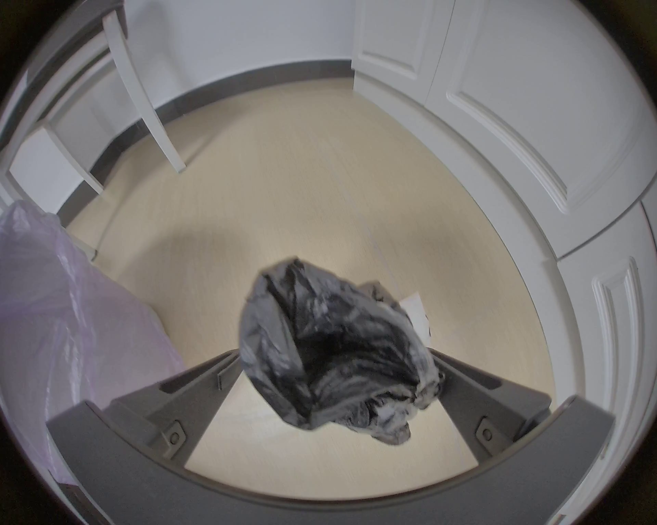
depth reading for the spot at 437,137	311 mm
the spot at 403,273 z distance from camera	229 mm
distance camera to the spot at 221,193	283 mm
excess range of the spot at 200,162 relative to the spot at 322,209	59 mm
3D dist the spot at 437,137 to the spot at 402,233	283 mm
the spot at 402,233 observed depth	254 mm
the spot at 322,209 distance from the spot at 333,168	102 mm
